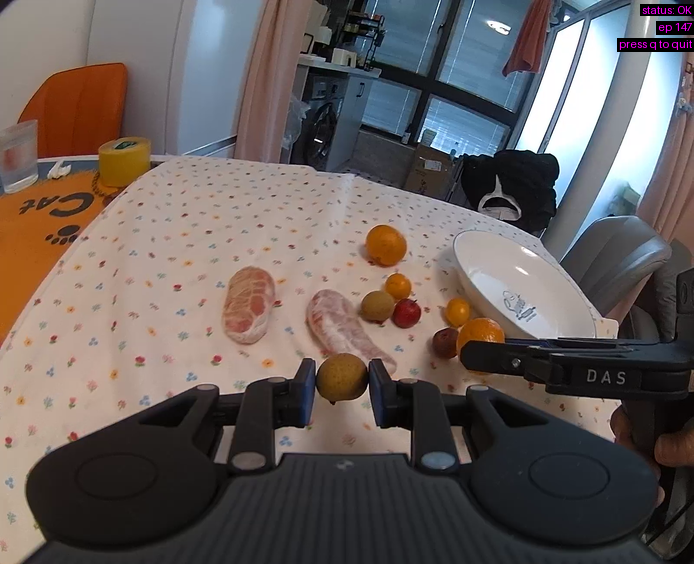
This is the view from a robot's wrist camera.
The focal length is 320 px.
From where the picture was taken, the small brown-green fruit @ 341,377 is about 13 centimetres away.
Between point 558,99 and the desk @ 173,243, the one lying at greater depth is point 558,99.
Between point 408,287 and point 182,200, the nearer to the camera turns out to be point 408,287.
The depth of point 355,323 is 25 centimetres.
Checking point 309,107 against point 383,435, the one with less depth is point 383,435.
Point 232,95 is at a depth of 92 centimetres.
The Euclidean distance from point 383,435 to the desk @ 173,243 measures 25 centimetres.
